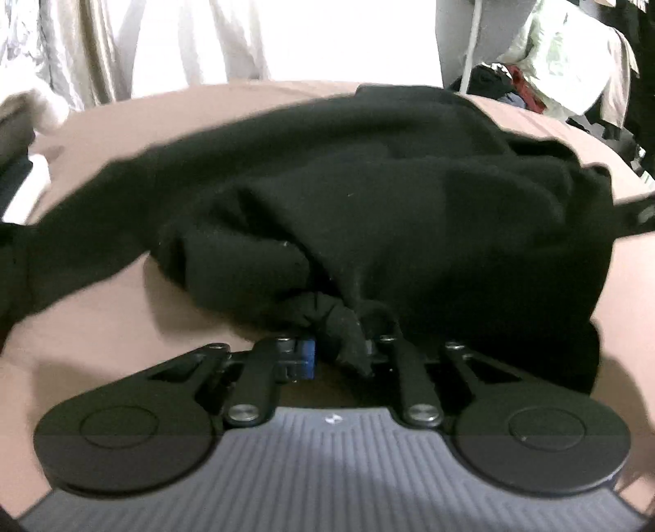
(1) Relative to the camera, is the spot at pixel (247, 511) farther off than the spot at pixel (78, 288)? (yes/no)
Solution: no
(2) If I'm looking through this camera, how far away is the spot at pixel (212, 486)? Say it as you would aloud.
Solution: four centimetres
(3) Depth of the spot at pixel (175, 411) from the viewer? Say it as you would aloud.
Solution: six centimetres
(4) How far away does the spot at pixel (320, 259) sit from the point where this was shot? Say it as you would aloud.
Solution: fifteen centimetres
